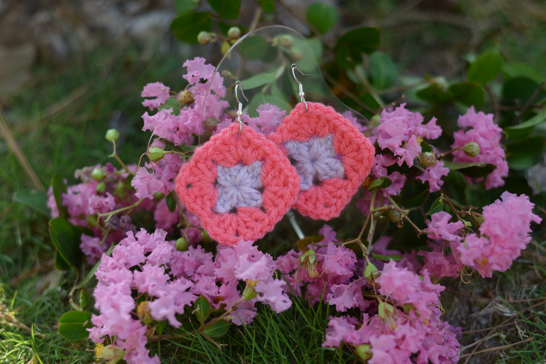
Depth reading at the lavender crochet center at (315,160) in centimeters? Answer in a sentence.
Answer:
In camera coordinates, the lavender crochet center at (315,160) has a depth of 28.2cm.
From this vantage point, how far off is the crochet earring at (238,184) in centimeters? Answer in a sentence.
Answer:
The distance between the camera and the crochet earring at (238,184) comes out to 27.2cm.
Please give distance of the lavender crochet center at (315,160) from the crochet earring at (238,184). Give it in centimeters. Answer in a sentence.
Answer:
The actual distance between the lavender crochet center at (315,160) and the crochet earring at (238,184) is close to 4.4cm.
